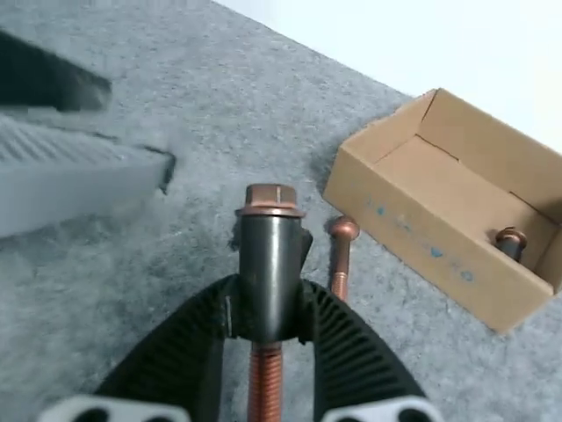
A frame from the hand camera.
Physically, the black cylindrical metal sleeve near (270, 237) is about 0.035 m in length.
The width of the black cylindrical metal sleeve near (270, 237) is 0.018 m.
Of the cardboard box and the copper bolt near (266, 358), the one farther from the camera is the cardboard box.
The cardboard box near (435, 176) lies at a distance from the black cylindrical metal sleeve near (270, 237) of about 0.283 m.
